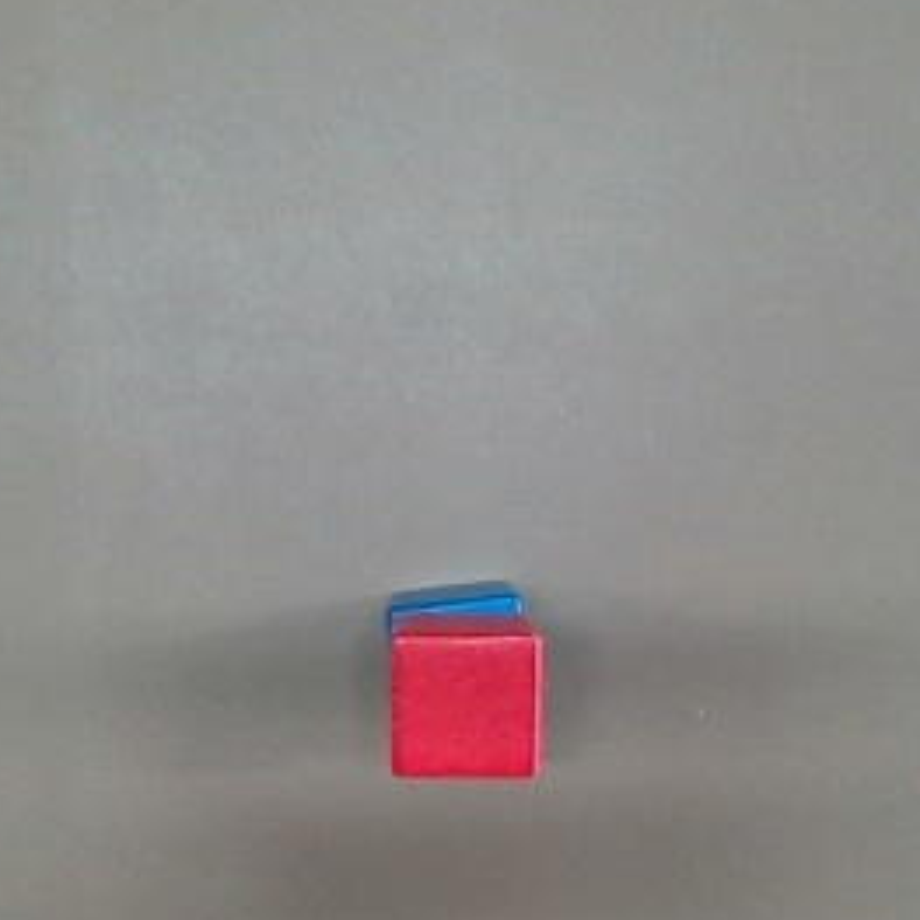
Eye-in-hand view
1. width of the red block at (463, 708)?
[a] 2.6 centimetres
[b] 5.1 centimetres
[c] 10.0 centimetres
b
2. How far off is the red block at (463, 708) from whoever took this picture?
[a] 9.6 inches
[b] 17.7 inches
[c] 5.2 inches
b
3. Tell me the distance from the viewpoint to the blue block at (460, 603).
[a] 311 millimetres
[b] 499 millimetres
b
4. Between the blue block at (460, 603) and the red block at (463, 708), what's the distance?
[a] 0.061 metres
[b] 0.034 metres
a
